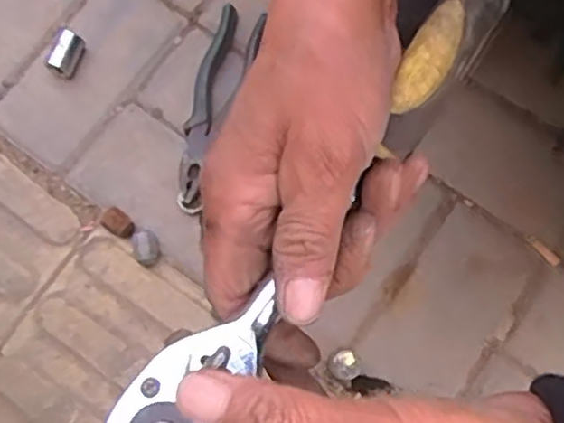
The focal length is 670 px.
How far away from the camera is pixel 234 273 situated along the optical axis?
0.819 ft

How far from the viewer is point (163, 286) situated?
58.9 cm

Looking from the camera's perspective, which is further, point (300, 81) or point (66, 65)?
point (66, 65)

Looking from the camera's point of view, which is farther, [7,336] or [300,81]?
[7,336]

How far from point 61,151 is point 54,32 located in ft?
0.401

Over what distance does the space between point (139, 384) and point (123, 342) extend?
362 mm

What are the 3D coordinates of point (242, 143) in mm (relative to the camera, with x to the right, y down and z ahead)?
(-14, -24, 234)

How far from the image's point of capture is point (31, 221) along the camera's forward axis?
606mm

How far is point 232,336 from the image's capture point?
245mm

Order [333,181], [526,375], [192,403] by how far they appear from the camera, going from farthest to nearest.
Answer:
[526,375] → [333,181] → [192,403]

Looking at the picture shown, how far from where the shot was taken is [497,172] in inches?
23.74

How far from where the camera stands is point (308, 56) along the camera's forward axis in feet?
0.735

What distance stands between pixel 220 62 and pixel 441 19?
391mm

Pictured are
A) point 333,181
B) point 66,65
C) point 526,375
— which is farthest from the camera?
point 66,65

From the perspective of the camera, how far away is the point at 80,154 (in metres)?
0.622

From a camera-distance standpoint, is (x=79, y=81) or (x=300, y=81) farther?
(x=79, y=81)

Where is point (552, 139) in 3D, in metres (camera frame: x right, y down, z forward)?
(0.246, -0.065, 0.614)

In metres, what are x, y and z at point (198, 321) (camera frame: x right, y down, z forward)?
(-0.073, 0.096, 0.589)

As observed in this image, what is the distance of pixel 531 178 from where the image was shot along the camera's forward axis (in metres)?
0.606

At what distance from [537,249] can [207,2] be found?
38.6 cm

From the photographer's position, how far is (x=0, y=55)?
64.0 cm

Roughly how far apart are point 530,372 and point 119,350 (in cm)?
35.1

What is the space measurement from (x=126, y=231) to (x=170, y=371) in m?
0.366
